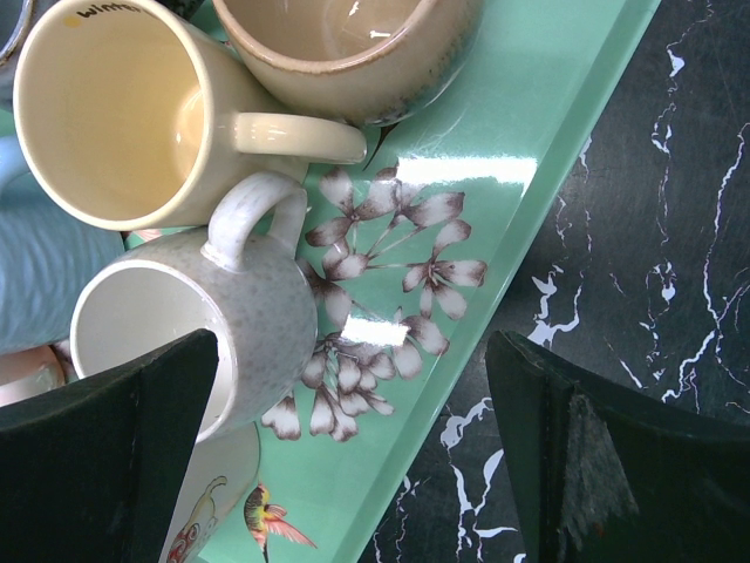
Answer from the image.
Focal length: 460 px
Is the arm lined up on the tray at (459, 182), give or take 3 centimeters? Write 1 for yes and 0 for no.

0

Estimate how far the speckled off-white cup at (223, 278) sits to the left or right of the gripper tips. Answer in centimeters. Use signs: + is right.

-5.0

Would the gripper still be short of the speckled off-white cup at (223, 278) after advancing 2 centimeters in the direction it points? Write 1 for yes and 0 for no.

1

